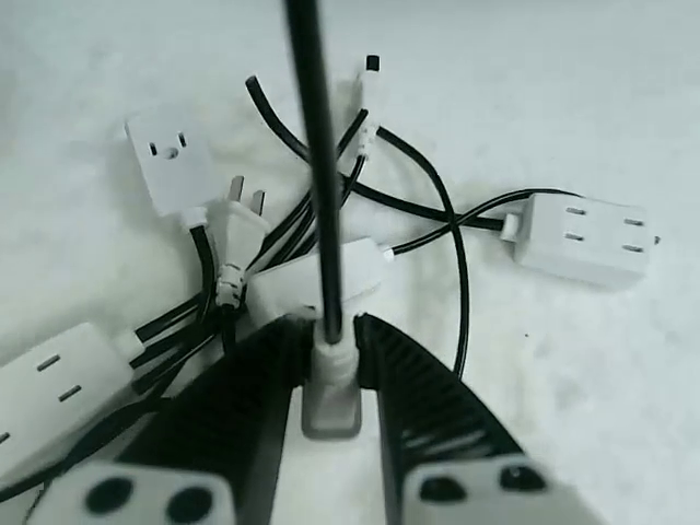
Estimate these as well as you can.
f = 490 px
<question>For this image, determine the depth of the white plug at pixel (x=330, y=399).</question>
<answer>~12 cm</answer>
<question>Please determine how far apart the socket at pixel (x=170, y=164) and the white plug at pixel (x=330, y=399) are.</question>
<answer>~13 cm</answer>
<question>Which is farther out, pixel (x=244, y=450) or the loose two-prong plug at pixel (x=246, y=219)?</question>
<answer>the loose two-prong plug at pixel (x=246, y=219)</answer>
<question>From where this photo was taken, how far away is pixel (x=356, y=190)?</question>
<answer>~22 cm</answer>
